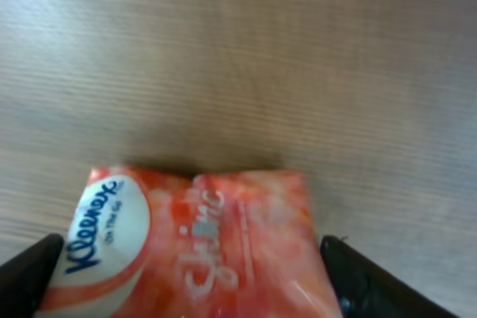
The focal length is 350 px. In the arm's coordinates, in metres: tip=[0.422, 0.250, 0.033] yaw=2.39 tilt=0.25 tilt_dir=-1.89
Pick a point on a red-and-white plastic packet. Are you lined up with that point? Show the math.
Red-and-white plastic packet: at (187, 248)
Where the gripper would land: (191, 251)
Gap right in the image ≈ 0.000 m
Gap up in the image ≈ 0.006 m
Image right, in the arm's axes = (cos(yaw), sin(yaw)) = (cos(2.39), sin(2.39)) = (-0.731, 0.683)
Image up, in the arm's axes = (-sin(yaw), cos(yaw)) = (-0.683, -0.731)
Move = gap right × image right + gap up × image up = 0.000 × (-0.731, 0.683) + 0.006 × (-0.683, -0.731) = (-0.004, -0.004) m
Goal = tip + move = (0.422, 0.250) + (-0.004, -0.004) = (0.418, 0.246) m
Distance to move = √((-0.004)² + (-0.004)²) = 0.006 m
Lined up (within 0.02 m)? 0.006 < 0.02, so yes
